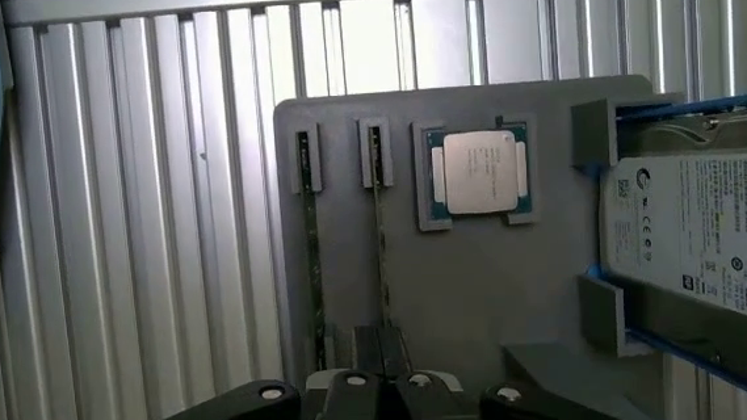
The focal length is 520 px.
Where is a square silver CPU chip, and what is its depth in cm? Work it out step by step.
Pixel: (482, 169)
Edges: (478, 132), (483, 213)
Size in the image = sqrt((483 - 478)^2 + (213 - 132)^2) = 81 px
Physical size ≈ 4.2 cm
Depth = focal length * physical size / size in the image = 520 * 4.2 / 81 = 27.0 cm
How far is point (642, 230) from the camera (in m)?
0.240
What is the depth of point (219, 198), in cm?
28.6
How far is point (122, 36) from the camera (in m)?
0.280
